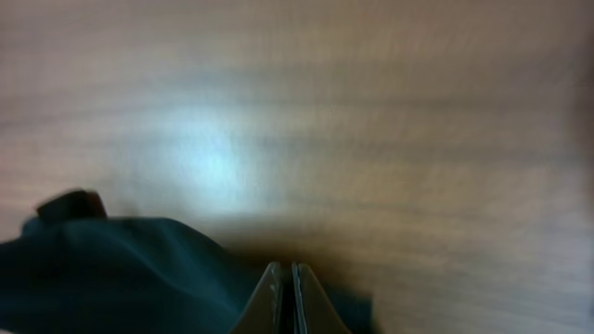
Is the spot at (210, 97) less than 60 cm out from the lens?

yep

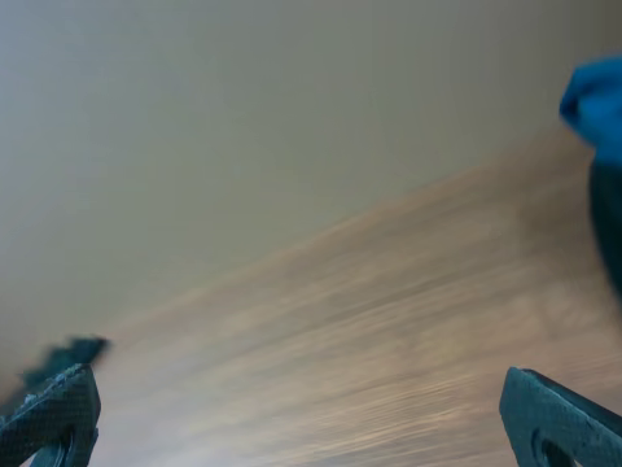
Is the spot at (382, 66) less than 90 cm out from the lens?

yep

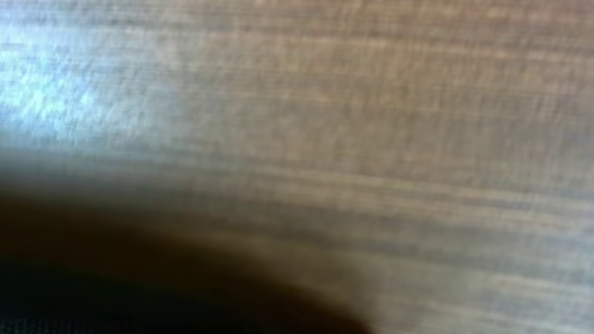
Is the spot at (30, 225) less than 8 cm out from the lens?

nope

